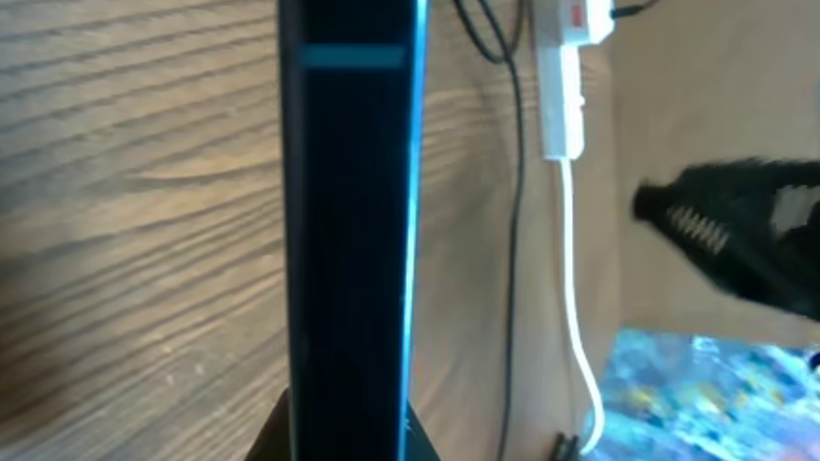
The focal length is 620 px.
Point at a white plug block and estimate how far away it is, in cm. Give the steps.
Location: (573, 4)
Edges: (535, 41), (607, 35)
Span in the image = sqrt((607 - 535)**2 + (41 - 35)**2) = 72 px
Physical span ~ 5.9 cm
Distance from the camera = focal length * physical span / span in the image = 620 * 5.9 / 72 = 50.8 cm
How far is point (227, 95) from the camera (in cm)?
21.1
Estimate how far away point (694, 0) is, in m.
0.807
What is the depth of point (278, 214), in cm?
23.4
